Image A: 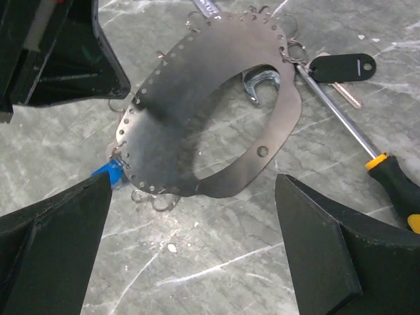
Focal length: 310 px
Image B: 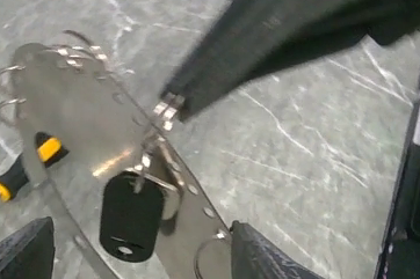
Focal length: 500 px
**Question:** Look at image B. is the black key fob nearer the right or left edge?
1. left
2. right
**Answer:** 1. left

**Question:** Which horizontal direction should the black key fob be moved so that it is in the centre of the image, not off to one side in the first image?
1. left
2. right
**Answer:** 1. left

